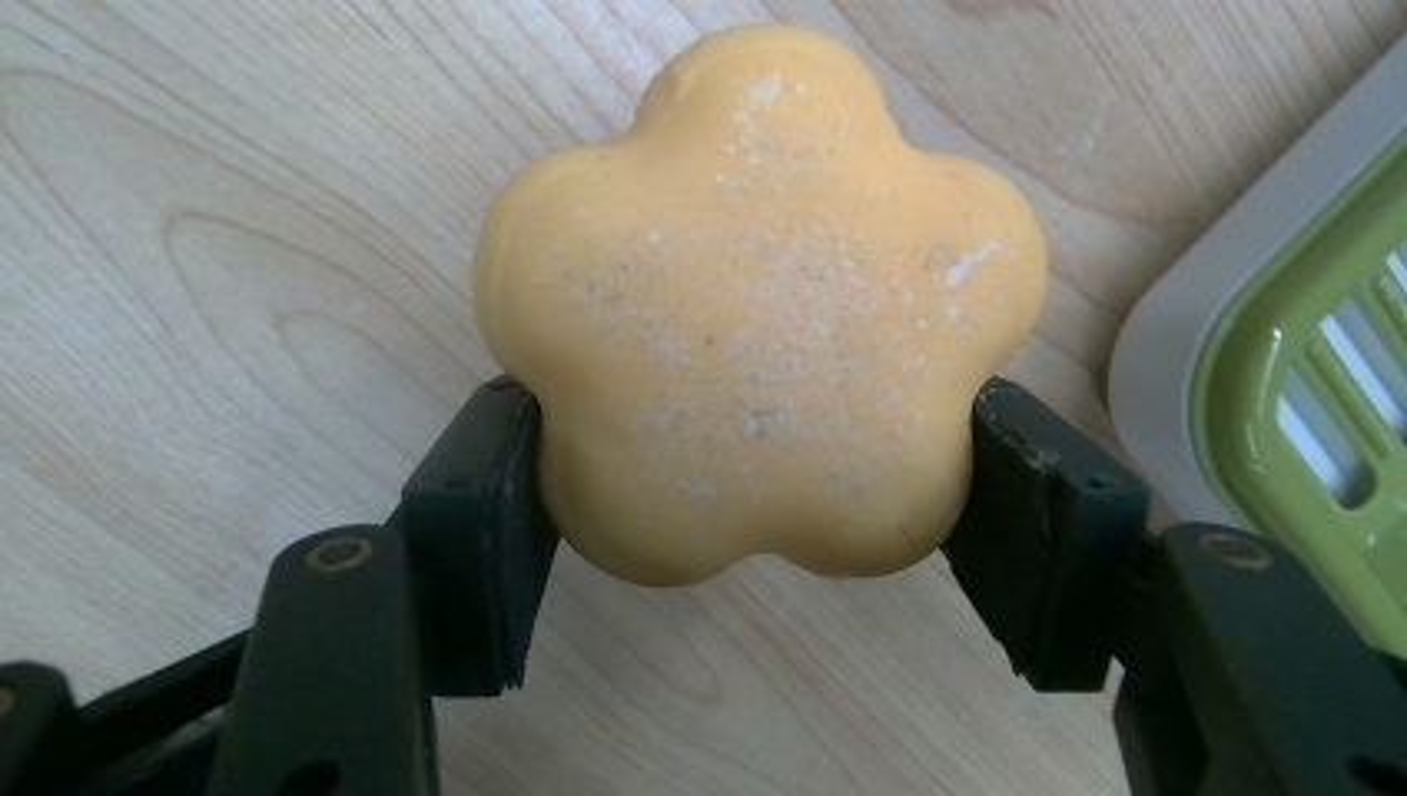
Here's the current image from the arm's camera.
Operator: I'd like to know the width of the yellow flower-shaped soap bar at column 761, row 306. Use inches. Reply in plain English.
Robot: 2.4in
